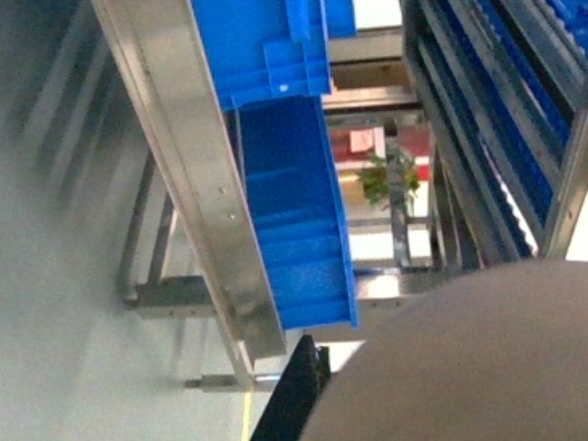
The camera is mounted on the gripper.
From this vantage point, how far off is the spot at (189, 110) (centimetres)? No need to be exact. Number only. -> 78
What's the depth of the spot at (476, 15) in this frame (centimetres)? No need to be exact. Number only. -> 130
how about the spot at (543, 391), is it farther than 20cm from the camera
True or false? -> false
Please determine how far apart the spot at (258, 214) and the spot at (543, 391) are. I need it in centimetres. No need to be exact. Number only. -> 99
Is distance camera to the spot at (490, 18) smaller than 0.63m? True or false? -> false
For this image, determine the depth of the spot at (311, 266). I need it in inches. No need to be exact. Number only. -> 44
